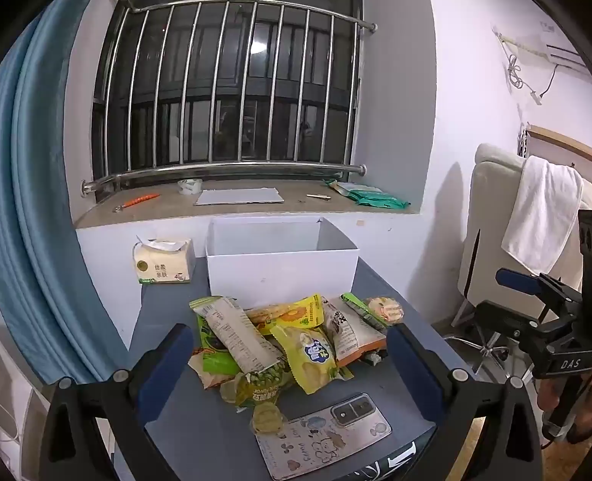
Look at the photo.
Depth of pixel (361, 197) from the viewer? It's roughly 31.2 inches from the lens.
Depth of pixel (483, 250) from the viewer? It's roughly 24.5 inches from the lens.
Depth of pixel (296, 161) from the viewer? It's roughly 39.9 inches from the lens.
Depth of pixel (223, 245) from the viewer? It's roughly 22.4 inches from the lens.
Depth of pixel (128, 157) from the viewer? It's roughly 30.4 inches from the lens.
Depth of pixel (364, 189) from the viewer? It's roughly 36.2 inches from the lens.
